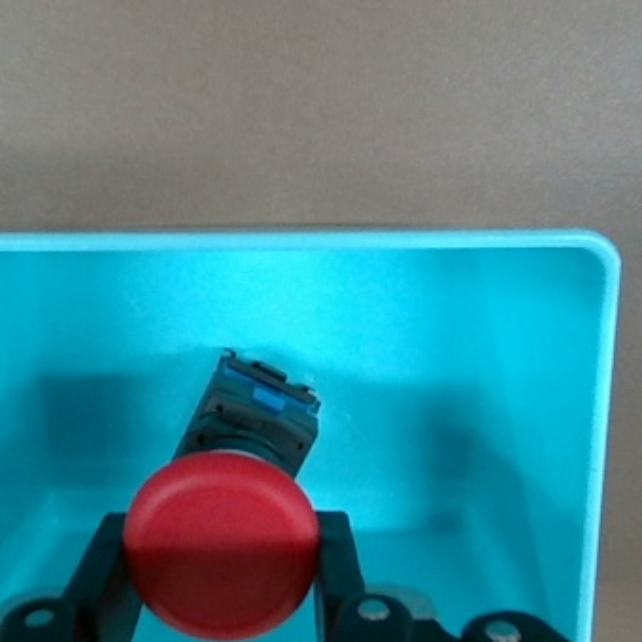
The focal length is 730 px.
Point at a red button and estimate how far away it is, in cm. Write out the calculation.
Location: (221, 535)
Edges: (125, 545), (316, 545)
Size in the image = 316 - 125 = 191 px
Physical size ≈ 3.7 cm
Depth = focal length × physical size / size in the image = 730 × 3.7 / 191 = 14.1 cm
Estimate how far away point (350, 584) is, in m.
0.128
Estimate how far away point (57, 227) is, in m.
0.208
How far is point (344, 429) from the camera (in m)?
0.222
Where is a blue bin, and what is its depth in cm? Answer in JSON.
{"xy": [46, 363], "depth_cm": 21.7}
